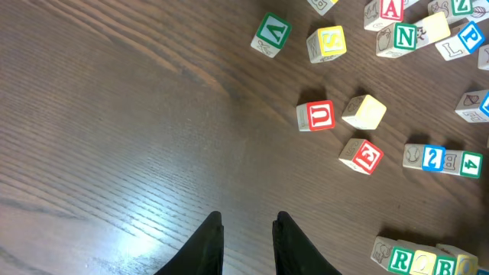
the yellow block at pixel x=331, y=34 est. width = 2.9 cm.
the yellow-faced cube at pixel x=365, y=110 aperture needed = 4.0 cm.
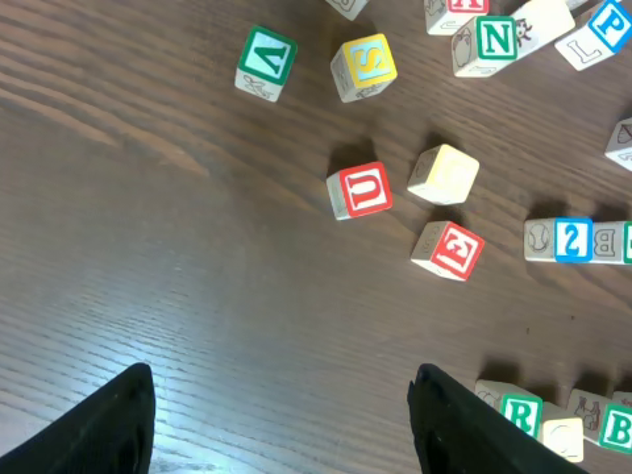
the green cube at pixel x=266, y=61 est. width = 2.9 cm.
